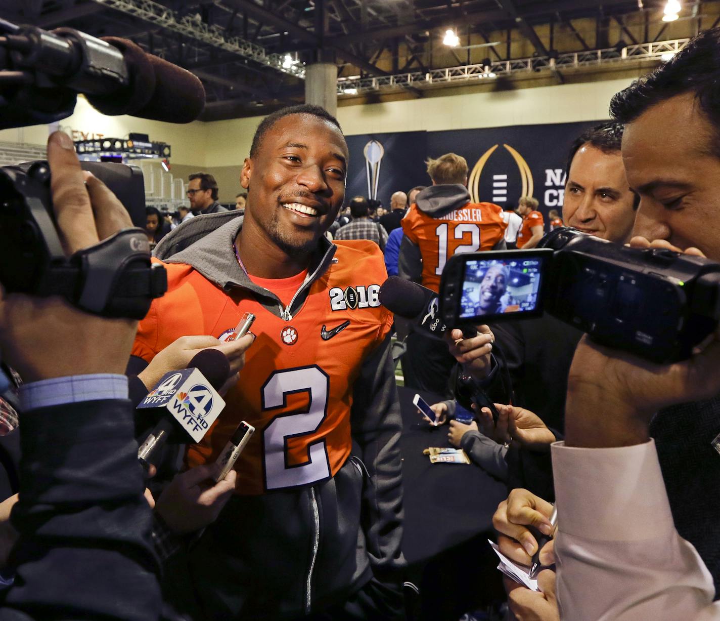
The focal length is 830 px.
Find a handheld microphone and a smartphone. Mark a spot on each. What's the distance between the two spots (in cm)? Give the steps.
Handheld microphone: at (185, 403), depth ~ 101.0 cm
Smartphone: at (233, 449), depth ~ 114.5 cm
Offset across the image ~ 8.8 cm
Depth offset = 114.5 - 101.0 = 13.5 cm
Total distance = sqrt(offset across the image**2 + depth offset**2) = sqrt(8.8**2 + 13.5**2) = 16.1 cm
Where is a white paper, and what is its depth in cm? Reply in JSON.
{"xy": [514, 570], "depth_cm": 108.8}
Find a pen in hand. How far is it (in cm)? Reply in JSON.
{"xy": [542, 543], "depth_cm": 114.6}
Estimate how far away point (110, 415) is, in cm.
76.9
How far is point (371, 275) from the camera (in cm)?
152.9
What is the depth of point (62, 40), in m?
0.769
